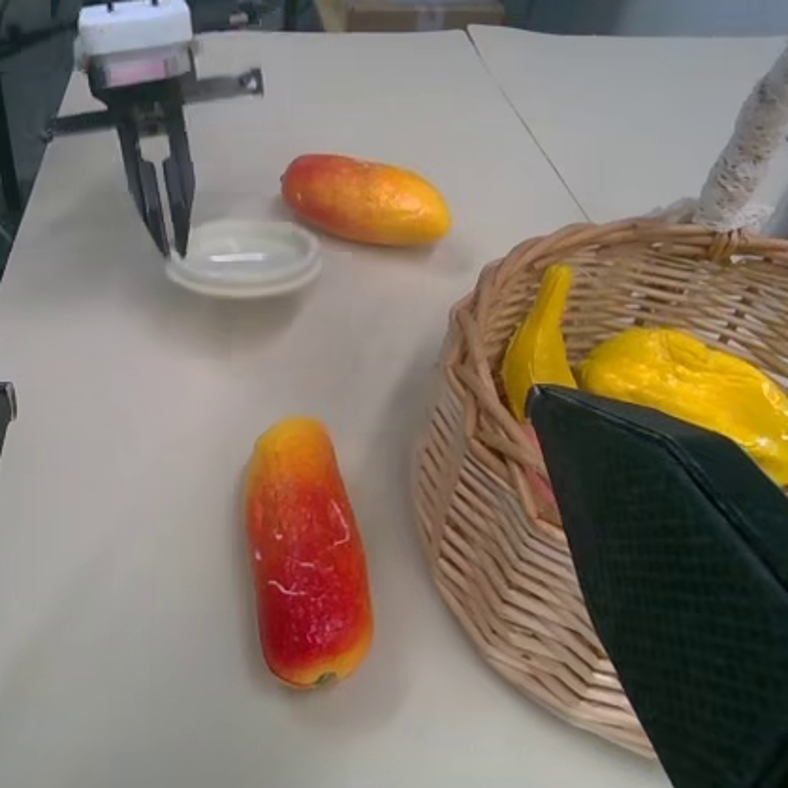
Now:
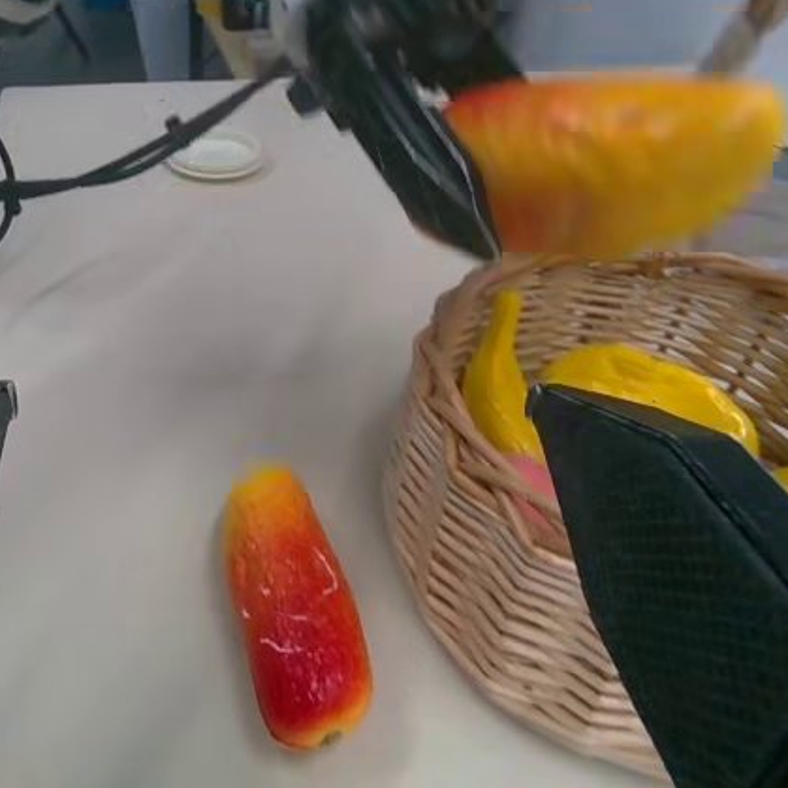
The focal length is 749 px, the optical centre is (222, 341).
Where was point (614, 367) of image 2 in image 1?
[665, 353]
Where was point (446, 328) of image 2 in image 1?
[485, 299]
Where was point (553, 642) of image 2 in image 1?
[552, 614]
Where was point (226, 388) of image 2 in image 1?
[270, 341]
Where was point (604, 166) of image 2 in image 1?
moved
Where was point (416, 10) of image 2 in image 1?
moved
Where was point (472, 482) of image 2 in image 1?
[488, 451]
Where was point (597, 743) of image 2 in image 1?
[588, 718]
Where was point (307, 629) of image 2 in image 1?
[313, 575]
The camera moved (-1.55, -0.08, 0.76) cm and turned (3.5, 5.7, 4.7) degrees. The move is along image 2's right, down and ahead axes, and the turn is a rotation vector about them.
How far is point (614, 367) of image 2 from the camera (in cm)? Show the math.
In image 1: (665, 353)
Lens distortion: small
Corrected for the turn = (665, 353) rotated by (-3.5, -5.7, -4.7) degrees = (572, 365)
Disparity in x = 572 - 614 = -42 px
Pixels from centre = 572 - 222 = 350 px
Depth = (focal length * move right - pixels from centre * move ahead) / disparity = (749 * (-1.55) - 350 * 0.76) / (-42) = (-1160.95 - 266) / (-42) = -1426.95 / (-42) = 34.0 cm
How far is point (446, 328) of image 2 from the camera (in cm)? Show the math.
In image 1: (485, 299)
Lens distortion: small
Corrected for the turn = (485, 299) rotated by (-3.5, -5.7, -4.7) degrees = (401, 328)
Disparity in x = 401 - 446 = -45 px
Pixels from centre = 401 - 222 = 179 px
Depth = (focal length * move right - pixels from centre * move ahead) / disparity = (749 * (-1.55) - 179 * 0.76) / (-45) = (-1160.95 - 136.04) / (-45) = -1296.99 / (-45) = 28.8 cm
